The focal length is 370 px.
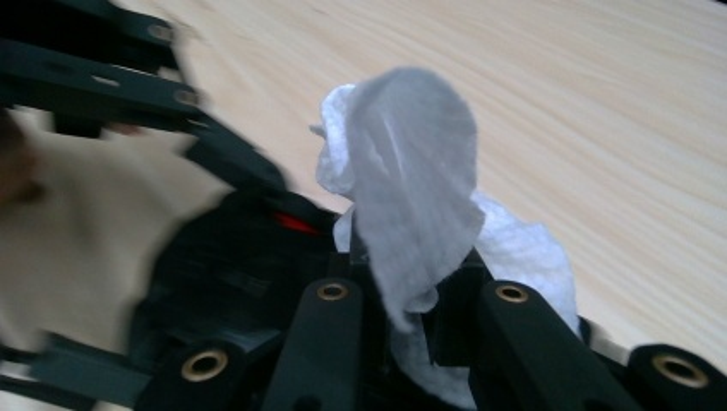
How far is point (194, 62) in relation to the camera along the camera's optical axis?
8.86 inches

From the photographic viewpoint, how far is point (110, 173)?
17.4 centimetres

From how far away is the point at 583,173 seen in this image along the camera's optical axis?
18.9 cm

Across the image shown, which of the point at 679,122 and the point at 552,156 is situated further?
the point at 679,122

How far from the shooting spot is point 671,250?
16.5 cm

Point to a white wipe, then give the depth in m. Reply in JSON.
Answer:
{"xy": [412, 213], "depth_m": 0.080}

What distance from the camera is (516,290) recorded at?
0.071 meters

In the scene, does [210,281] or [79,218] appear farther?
[79,218]

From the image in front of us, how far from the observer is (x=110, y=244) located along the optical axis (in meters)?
0.154

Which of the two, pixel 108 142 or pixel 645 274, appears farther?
pixel 108 142

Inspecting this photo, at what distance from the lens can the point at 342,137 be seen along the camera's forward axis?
0.281 ft

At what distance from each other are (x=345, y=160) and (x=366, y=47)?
185mm

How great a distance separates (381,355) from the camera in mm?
75

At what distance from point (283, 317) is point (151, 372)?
38 millimetres

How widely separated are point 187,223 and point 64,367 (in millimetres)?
48

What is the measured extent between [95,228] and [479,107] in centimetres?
20.2

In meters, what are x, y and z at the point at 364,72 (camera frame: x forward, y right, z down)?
(0.227, 0.001, -0.082)

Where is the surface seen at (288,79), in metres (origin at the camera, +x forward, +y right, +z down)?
(0.220, -0.043, -0.075)
